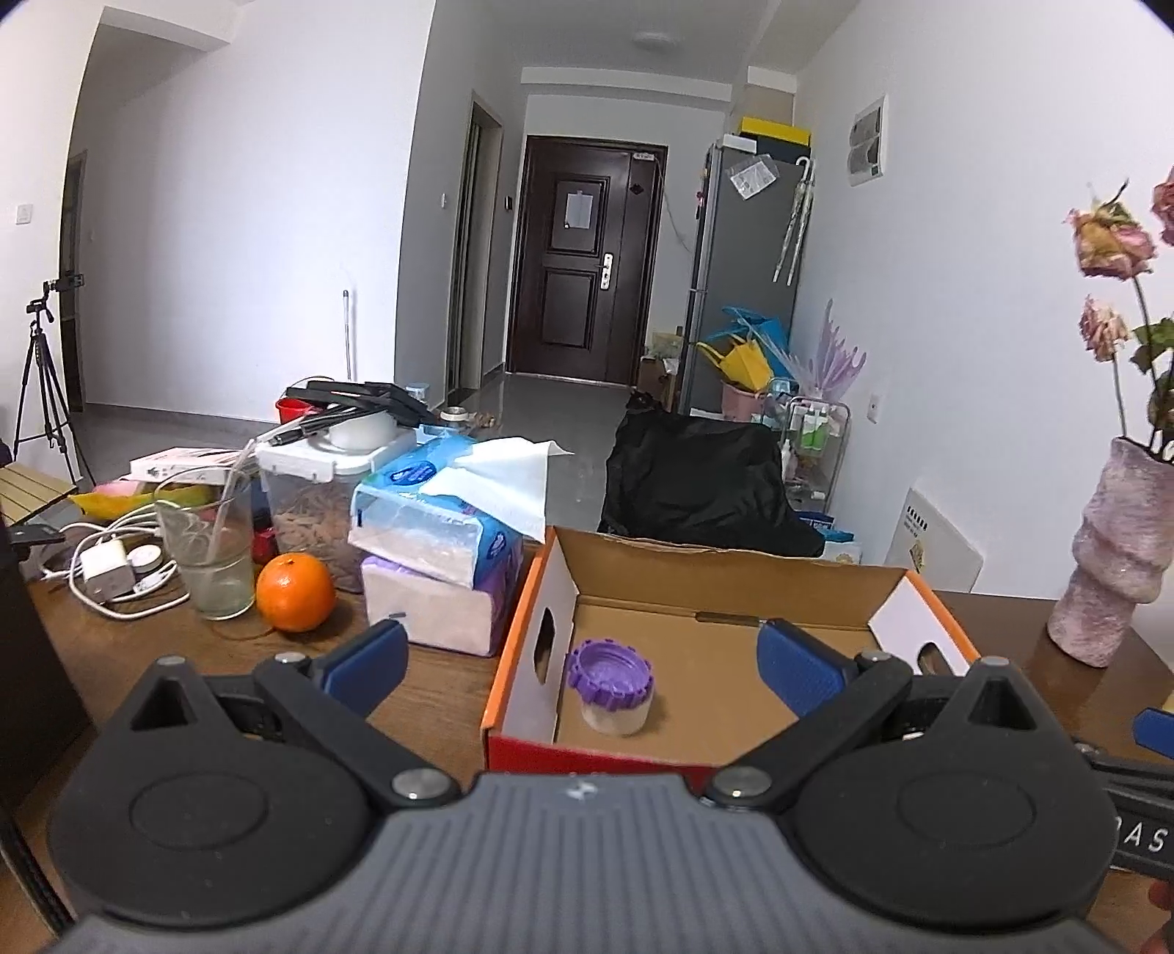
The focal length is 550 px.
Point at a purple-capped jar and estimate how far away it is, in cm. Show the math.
Location: (613, 687)
Opposite edges: (567, 688), (654, 688)
Size in the image = 654 − 567 = 87 px
True size ≈ 5.5 cm
Depth = focal length × true size ÷ size in the image = 550 × 5.5 ÷ 87 = 34.8 cm
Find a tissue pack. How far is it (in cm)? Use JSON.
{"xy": [441, 525], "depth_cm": 35.6}
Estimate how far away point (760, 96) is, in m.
2.83
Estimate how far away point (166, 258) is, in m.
2.39
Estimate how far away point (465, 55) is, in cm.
243.5
